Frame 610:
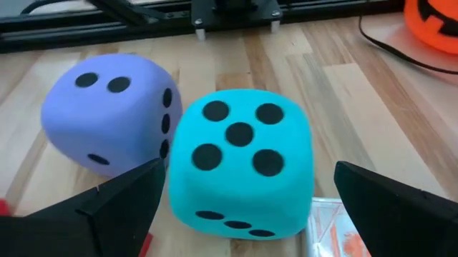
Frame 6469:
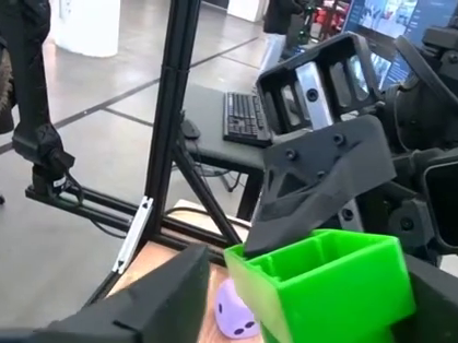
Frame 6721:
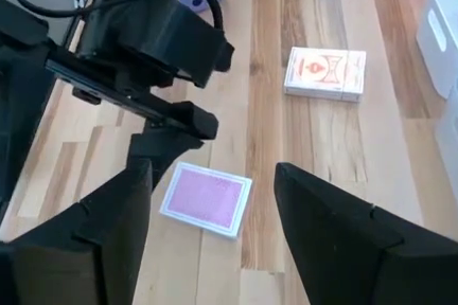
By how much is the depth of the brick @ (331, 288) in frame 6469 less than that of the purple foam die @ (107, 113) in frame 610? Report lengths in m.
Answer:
0.079 m
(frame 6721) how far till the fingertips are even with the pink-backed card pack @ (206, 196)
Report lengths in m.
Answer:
0.238 m
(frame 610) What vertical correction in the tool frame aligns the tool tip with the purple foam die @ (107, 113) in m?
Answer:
0.011 m up
